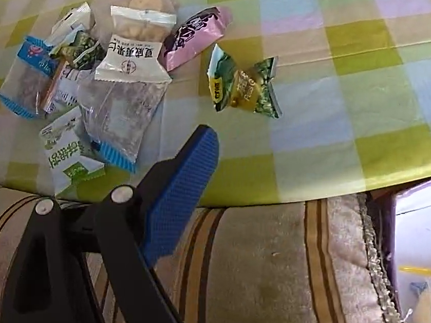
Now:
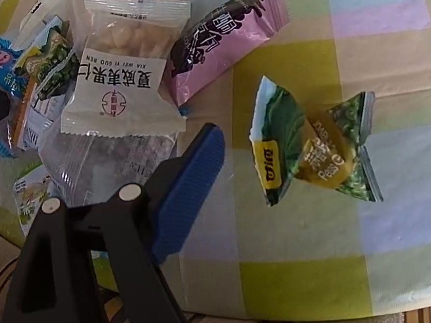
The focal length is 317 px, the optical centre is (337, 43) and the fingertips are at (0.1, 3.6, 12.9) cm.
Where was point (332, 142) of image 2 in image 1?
[251, 77]
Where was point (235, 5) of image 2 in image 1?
[203, 13]
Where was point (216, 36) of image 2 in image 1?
[191, 31]
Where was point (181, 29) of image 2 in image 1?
[171, 28]
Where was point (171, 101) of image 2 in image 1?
[164, 67]
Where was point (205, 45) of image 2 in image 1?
[185, 37]
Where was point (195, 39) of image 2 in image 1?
[179, 32]
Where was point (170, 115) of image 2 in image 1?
[162, 74]
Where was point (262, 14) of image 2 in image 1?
[218, 18]
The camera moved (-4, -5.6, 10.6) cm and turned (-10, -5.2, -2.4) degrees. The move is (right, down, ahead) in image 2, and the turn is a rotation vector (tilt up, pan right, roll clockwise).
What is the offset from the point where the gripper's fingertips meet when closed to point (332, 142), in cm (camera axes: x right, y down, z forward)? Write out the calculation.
In image 1: (251, 77)
Lens distortion: small
Without the rotation = (251, 77) rotated by (10, 5.2, 2.4) degrees = (281, 18)
Shift in y = 18 − 142 = -124 px
Pixels from centre = 18 − 43 = -25 px
Depth = (focal length × move down − pixels from centre × move ahead) / shift = (317 × (-5.6) − (-25) × 10.6) / (-124) = (-1775.2 − (-265)) / (-124) = -1510.2 / (-124) = 12.2 cm
Right of the camera ≈ -0.2 cm
Down from the camera ≈ 4.0 cm
From the fingertips = (right, down, depth) − fingertips = (-0.2, 4.0, 12.2) − (0.1, 3.6, 12.9) = (-0.3, 0.4, -0.7) cm
Between the fingers? yes
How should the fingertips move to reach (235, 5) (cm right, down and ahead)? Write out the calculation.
In image 1: (203, 13)
Lens distortion: large, but it mostly cancels out here
Without the rotation = (203, 13) rotated by (10, 5.2, 2.4) degrees = (234, -47)
Shift in y = -47 − 5 = -52 px
Pixels from centre = -47 − 43 = -90 px
Depth = (focal length × move down − pixels from centre × move ahead) / shift = (317 × (-5.6) − (-90) × 10.6) / (-52) = (-1775.2 − (-954)) / (-52) = -821.2 / (-52) = 15.8 cm
Right of the camera ≈ -5.4 cm
Down from the camera ≈ -1.9 cm
From the fingertips = (right, down, depth) − fingertips = (-5.4, -1.9, 15.8) − (0.1, 3.6, 12.9) = (-5.5, -5.5, 2.9) cm
Between the fingers? no
